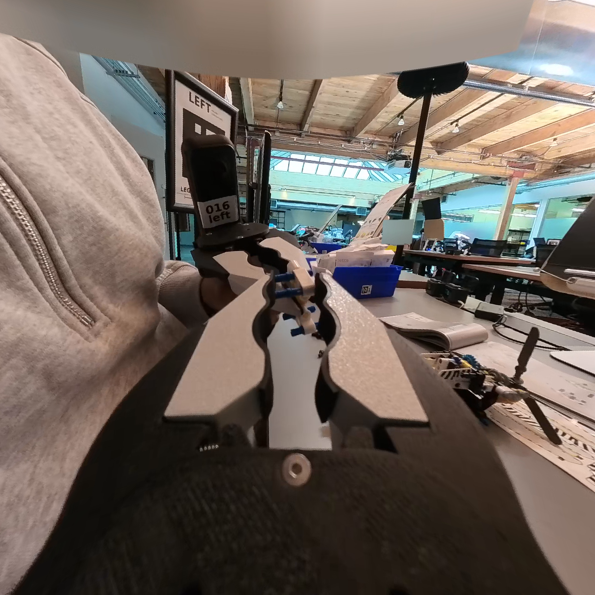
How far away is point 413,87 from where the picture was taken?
1652 mm

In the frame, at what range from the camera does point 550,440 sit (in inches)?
9.81

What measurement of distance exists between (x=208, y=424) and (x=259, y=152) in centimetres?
107.9

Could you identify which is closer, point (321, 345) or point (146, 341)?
point (146, 341)

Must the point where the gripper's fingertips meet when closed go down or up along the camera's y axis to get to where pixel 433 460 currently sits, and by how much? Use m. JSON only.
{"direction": "down", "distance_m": 0.050}

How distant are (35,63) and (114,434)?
0.244m

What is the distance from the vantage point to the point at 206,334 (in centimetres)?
8.9

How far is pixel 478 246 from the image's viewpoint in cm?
308.8

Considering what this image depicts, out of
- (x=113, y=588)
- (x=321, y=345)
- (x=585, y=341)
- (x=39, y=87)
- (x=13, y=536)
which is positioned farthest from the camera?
(x=585, y=341)

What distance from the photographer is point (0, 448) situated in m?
0.094

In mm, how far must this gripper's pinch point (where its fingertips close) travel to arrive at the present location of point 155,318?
137

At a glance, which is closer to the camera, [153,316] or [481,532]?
[481,532]

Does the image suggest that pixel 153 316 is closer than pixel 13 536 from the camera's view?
No

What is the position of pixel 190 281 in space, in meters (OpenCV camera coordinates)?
(-0.123, -0.018, 0.288)

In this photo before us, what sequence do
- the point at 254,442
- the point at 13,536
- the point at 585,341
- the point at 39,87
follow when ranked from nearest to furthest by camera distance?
the point at 13,536, the point at 39,87, the point at 254,442, the point at 585,341

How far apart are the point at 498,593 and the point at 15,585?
141mm

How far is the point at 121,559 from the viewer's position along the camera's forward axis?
0.129ft

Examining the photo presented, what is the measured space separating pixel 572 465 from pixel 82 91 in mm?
4646

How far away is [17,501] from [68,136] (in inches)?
7.90

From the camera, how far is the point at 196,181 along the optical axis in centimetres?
22.6

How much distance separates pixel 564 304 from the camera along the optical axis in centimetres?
162.0

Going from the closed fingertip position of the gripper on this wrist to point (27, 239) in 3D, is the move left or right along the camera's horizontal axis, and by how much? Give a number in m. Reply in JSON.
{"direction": "left", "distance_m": 0.123}

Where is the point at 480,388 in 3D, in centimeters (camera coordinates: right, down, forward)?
(18.8, 9.3, 25.6)

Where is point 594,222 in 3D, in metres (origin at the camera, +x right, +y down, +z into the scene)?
(0.520, -0.131, 0.436)

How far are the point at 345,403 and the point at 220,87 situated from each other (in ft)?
7.246

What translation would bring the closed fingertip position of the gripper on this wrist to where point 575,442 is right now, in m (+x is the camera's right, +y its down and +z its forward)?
(0.278, 0.159, 0.097)

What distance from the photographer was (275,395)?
0.287 meters
